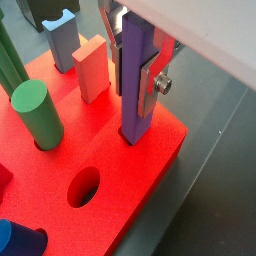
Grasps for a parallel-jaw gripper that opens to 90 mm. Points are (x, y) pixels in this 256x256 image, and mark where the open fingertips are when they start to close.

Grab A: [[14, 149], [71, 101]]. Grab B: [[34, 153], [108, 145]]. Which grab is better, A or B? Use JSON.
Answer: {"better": "A", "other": "slips"}

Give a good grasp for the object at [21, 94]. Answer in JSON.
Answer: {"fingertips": [[18, 138], [65, 104]]}

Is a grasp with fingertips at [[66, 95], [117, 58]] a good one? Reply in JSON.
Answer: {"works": true}

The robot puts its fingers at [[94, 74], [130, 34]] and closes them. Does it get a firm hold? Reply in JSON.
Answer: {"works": false, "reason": "finger_hits_object"}

